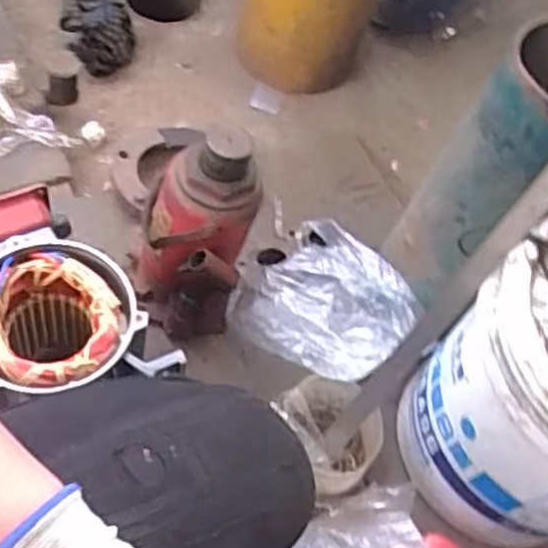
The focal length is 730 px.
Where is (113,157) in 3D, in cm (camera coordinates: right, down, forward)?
(-24.5, -17.7, 107.5)

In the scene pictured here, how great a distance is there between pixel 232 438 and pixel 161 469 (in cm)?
5.4

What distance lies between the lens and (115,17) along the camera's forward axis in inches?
45.31

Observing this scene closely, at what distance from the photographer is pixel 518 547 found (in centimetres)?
88.2

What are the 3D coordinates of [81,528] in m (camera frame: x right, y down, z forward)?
(-0.080, 0.105, 0.300)

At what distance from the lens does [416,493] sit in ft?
2.873

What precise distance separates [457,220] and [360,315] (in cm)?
16.7

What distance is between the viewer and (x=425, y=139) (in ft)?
4.087

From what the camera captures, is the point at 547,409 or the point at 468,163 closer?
the point at 547,409

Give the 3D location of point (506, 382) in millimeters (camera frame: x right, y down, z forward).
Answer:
(203, 94, 674)

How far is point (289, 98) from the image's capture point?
4.127ft

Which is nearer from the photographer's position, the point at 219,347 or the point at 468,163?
the point at 468,163

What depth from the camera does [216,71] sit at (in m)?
1.231

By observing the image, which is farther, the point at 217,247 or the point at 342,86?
the point at 342,86

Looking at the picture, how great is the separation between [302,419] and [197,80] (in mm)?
646

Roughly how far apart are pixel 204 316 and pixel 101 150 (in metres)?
0.326

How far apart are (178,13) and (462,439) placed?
962 millimetres

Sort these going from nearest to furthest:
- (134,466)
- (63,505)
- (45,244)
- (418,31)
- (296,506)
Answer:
1. (63,505)
2. (134,466)
3. (296,506)
4. (45,244)
5. (418,31)

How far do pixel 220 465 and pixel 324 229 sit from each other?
23.54 inches

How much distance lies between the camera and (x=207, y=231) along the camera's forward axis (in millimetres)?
823

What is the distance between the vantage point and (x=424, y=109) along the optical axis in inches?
52.22

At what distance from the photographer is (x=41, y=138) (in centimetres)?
103.0

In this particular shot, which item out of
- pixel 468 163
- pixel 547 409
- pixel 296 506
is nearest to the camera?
pixel 296 506
